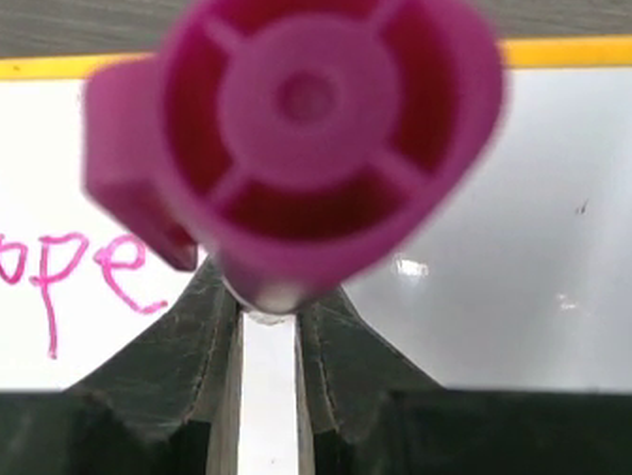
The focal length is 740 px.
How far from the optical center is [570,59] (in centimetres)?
14.5

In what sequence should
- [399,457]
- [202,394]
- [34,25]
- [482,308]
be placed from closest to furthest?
[399,457]
[202,394]
[482,308]
[34,25]

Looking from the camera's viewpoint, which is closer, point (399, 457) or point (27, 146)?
point (399, 457)

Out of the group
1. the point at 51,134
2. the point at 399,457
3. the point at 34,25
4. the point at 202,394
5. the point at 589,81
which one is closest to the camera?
the point at 399,457

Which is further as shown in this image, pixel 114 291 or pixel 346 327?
pixel 114 291

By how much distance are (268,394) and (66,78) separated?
0.101m

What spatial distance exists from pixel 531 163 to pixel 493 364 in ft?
0.161

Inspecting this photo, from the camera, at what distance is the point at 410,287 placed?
0.578 ft

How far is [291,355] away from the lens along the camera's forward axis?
0.666 feet

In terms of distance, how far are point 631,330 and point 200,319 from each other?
100mm

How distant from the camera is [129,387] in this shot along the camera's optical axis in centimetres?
8.1

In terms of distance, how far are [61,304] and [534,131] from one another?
0.140 m

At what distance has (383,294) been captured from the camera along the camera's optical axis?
180mm

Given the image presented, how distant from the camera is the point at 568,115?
149mm

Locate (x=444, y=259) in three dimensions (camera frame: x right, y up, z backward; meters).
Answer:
(0.029, -0.005, -0.170)

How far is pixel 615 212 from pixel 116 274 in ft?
0.418

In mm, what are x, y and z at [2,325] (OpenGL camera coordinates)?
(-96, -27, -225)

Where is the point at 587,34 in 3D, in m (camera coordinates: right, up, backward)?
(0.104, 0.078, -0.283)

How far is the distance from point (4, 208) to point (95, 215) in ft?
0.105

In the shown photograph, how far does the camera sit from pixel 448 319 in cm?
17.5

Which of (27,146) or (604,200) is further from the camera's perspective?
(27,146)

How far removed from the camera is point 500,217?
0.162 metres

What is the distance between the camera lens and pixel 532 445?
34 mm
